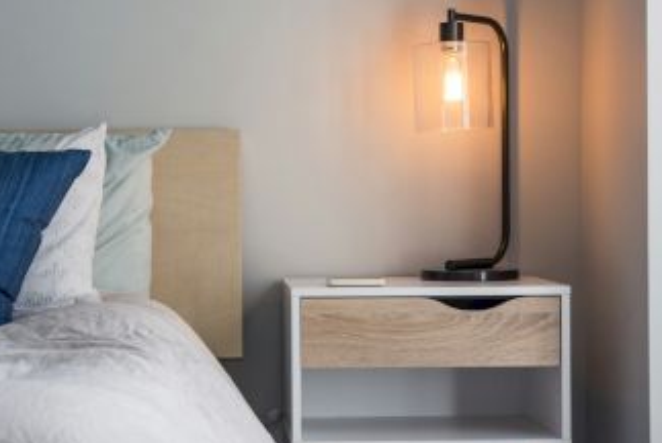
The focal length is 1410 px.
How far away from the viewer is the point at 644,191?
2.81 m

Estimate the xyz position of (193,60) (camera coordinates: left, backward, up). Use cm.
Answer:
(32, -325, 37)

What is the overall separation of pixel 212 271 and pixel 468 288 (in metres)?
0.60

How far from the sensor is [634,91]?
288 centimetres

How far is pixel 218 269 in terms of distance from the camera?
3.19 meters

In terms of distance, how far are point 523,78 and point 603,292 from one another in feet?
1.75

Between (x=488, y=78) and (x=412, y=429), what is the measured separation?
2.62ft

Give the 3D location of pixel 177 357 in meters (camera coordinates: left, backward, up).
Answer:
(0.24, -2.19, -0.21)

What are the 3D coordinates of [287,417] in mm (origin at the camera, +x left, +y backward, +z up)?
(96, -3159, -435)

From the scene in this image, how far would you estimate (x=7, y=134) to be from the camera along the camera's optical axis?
3037 mm

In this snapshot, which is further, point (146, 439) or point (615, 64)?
point (615, 64)

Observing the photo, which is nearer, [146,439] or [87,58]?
[146,439]

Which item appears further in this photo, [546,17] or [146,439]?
[546,17]

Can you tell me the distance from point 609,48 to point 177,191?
1.00 meters

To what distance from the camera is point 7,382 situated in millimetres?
1612

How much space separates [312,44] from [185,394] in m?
1.47

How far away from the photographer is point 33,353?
1.93 meters

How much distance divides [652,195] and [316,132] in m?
0.83

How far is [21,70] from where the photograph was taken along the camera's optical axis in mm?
3231

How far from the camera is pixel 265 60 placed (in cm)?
326

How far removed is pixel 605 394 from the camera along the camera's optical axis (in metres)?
3.16
